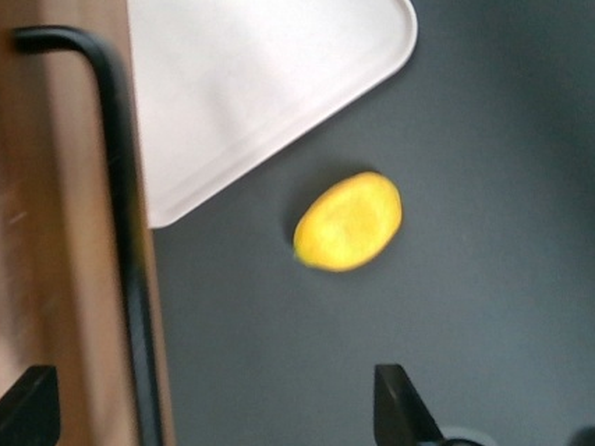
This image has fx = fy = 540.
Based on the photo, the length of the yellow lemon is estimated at 8 centimeters.
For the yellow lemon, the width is 6 centimeters.
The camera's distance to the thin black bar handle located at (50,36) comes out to 17 centimeters.
